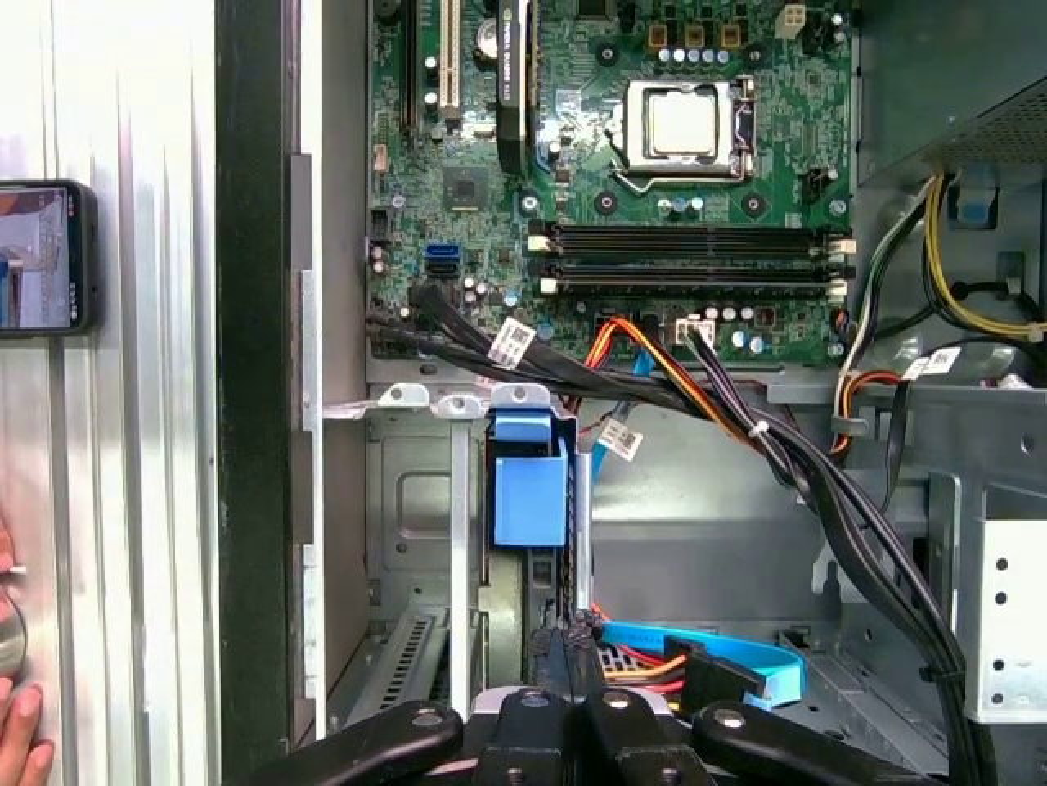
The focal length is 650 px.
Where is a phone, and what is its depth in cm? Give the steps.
Position in the image: (43, 256)
Edge pixels: (49, 180), (49, 334)
Apparent span = 334 - 180 = 154 px
Physical span: about 7.9 cm
Distance from the camera = focal length * physical span / apparent span = 650 * 7.9 / 154 = 33.3 cm
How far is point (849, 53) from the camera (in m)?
0.330
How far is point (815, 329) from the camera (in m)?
0.333
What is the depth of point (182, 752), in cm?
35.3
